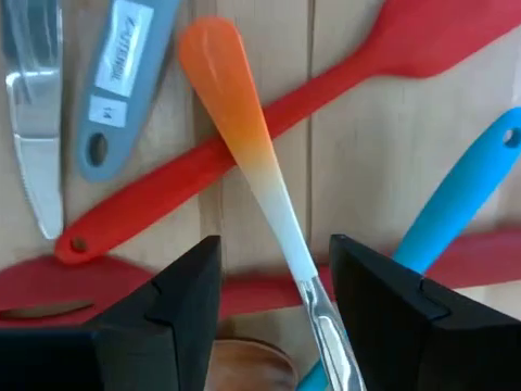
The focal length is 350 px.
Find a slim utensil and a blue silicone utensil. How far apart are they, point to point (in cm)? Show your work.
Slim utensil: pixel (29, 16), depth ≈ 11.4 cm
Blue silicone utensil: pixel (483, 166), depth ≈ 12.0 cm
Gap in the image plane ≈ 15.9 cm
Depth gap = 12.0 − 11.4 = 0.6 cm
Total distance = √(gap in the image plane² + depth gap²) = √(15.9² + 0.6²) = 15.9 cm
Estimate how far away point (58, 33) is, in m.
0.117
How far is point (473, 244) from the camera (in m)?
0.149
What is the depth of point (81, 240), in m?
0.134
